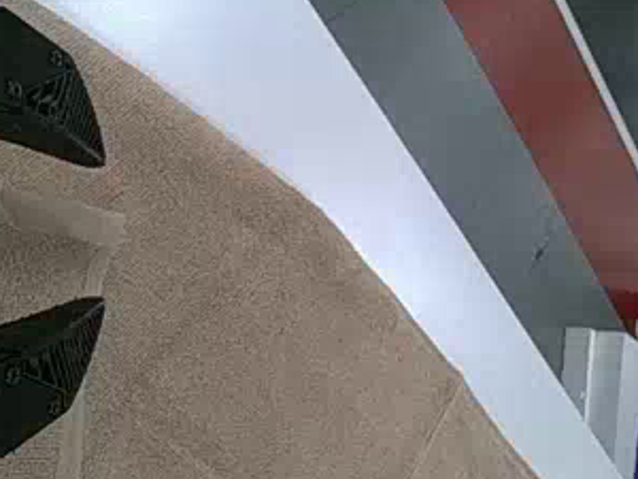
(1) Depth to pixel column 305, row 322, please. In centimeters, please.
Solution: 29.5 centimeters.
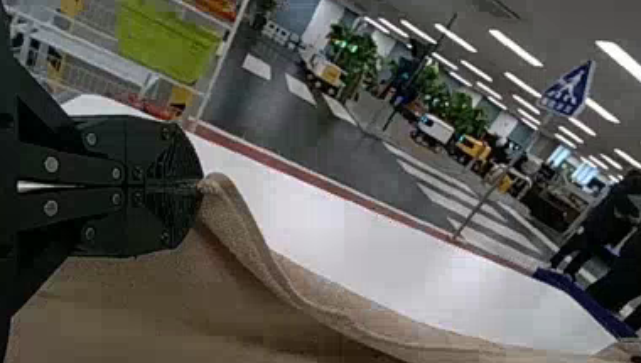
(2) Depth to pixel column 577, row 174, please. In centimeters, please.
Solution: 615.4 centimeters.
